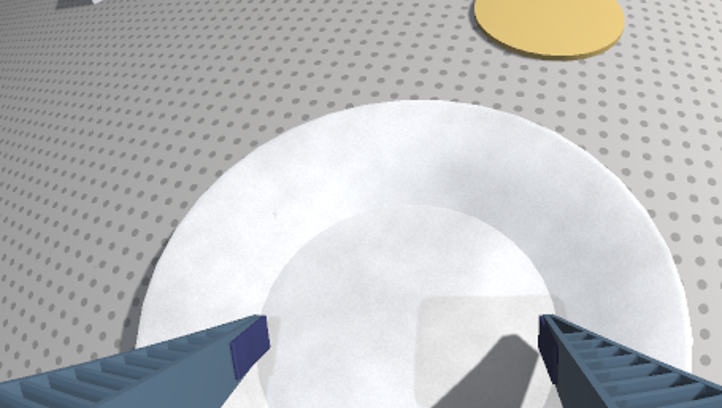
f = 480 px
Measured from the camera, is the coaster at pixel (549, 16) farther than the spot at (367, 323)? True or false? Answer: true
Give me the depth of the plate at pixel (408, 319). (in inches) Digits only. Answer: 6.8
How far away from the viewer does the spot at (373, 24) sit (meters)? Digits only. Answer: 0.285
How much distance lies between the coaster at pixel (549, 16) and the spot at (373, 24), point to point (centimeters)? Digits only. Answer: 10.9
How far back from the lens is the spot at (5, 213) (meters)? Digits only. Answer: 0.260
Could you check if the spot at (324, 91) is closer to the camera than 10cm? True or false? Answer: false
